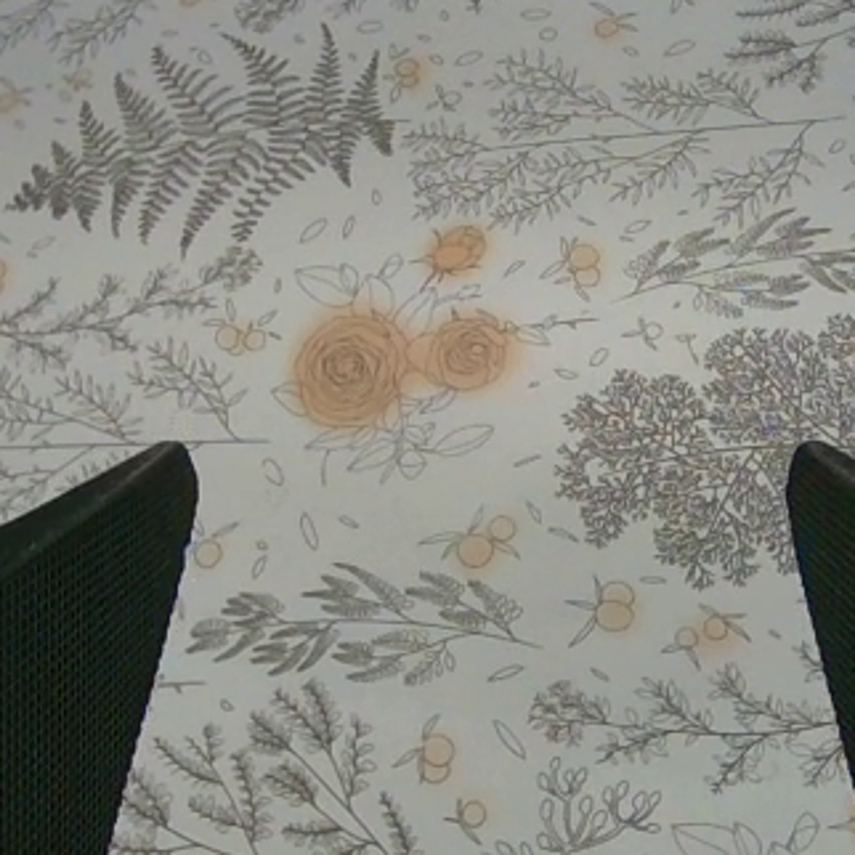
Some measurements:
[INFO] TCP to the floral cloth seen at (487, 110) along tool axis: 23.5 centimeters
